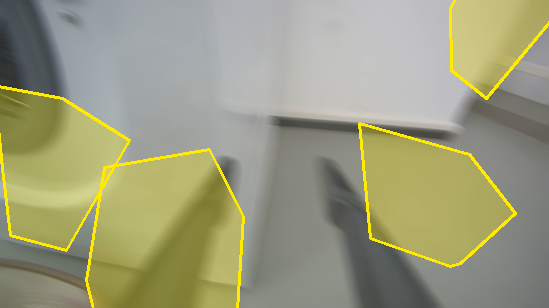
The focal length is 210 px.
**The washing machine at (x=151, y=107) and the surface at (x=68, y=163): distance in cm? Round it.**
18 cm.

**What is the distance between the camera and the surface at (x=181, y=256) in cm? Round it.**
6 cm.

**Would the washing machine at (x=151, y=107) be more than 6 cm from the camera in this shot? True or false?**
True.

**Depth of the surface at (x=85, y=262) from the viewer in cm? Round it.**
42 cm.

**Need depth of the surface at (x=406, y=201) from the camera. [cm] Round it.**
58 cm.

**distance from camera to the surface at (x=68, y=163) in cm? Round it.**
24 cm.

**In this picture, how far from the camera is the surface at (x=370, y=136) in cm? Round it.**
81 cm.

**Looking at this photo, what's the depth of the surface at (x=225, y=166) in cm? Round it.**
10 cm.

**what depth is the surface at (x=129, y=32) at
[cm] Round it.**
12 cm.

